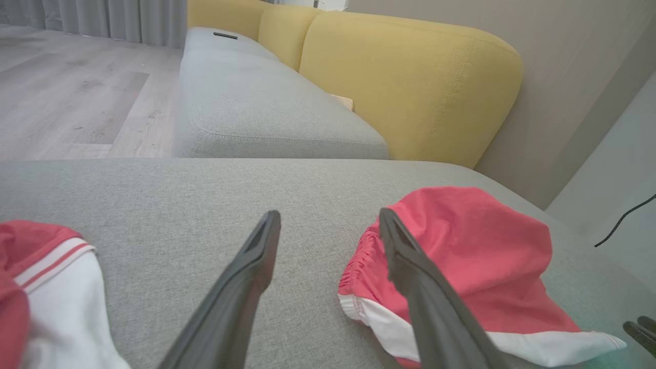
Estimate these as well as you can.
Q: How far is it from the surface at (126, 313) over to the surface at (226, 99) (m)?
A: about 0.589 meters
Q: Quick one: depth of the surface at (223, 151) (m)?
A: about 0.528 meters
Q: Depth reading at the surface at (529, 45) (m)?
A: about 0.730 meters
